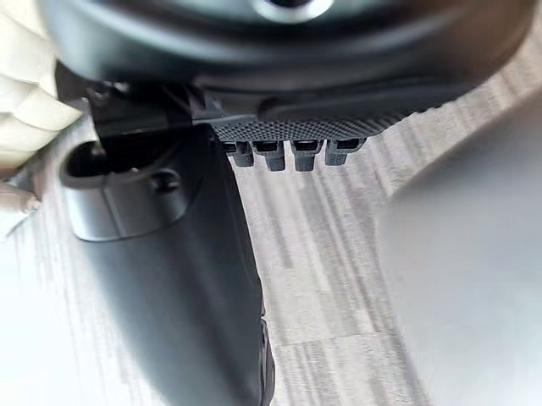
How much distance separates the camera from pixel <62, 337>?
1.021 metres.
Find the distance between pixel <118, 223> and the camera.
0.042 metres.
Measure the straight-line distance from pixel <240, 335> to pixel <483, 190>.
0.117 metres.
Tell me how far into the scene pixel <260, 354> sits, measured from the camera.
0.075 metres.
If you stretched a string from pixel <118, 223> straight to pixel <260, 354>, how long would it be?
0.056 metres.
